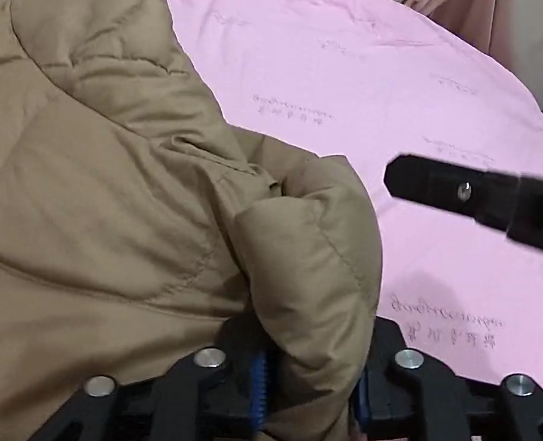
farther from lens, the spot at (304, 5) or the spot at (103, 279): the spot at (304, 5)
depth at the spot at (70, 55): 135 millimeters
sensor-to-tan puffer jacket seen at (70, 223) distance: 109 millimeters
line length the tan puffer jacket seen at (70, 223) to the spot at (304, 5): 739 millimeters
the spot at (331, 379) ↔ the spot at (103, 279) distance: 75 millimeters
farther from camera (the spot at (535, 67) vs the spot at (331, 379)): the spot at (535, 67)
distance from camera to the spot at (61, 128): 124 millimeters
